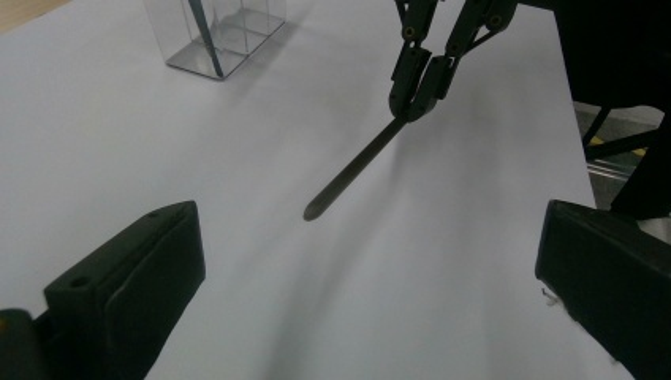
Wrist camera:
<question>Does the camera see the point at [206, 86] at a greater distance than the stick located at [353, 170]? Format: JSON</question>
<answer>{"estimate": true}</answer>
